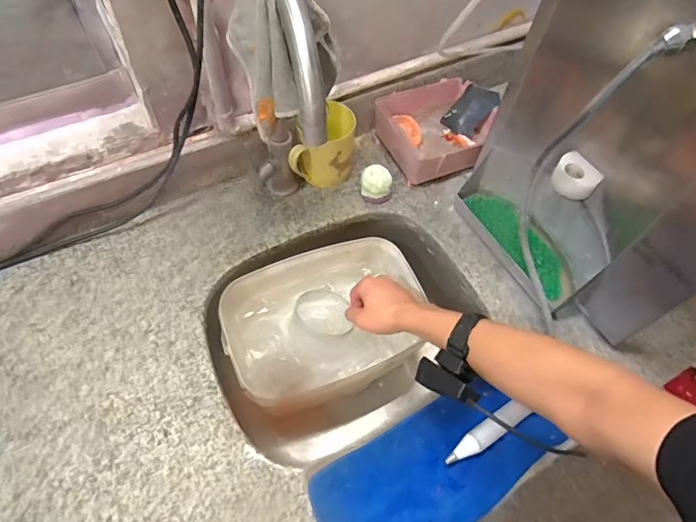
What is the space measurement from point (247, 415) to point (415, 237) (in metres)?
0.377

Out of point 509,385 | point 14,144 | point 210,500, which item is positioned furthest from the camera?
point 14,144

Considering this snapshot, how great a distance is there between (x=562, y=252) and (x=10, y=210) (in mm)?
728

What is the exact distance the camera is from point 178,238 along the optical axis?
66.3 centimetres

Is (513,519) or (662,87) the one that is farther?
(513,519)

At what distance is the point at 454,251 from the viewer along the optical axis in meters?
0.676

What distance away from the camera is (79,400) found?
1.768ft

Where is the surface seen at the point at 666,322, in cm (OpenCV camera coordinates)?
(43.2, 8.3, 62.3)

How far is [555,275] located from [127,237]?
60.3cm

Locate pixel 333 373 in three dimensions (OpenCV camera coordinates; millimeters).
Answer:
(-20, 162, 671)

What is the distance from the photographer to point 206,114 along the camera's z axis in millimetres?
643

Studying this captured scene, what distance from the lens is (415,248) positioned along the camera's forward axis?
760 mm

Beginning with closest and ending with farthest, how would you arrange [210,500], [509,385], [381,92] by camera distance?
[509,385]
[210,500]
[381,92]

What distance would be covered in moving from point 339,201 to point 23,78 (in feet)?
1.373

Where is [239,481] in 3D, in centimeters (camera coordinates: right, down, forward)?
(-11.7, 23.9, 50.3)

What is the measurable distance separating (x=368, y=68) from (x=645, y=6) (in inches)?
14.41

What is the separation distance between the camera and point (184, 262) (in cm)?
64.2

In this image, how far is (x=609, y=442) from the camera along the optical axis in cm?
34.0

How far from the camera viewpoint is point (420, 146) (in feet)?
2.501

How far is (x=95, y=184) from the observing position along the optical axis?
621 millimetres

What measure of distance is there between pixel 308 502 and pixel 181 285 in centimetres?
31.6

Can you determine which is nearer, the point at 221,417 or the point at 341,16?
the point at 221,417

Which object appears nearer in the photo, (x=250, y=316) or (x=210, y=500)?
(x=210, y=500)
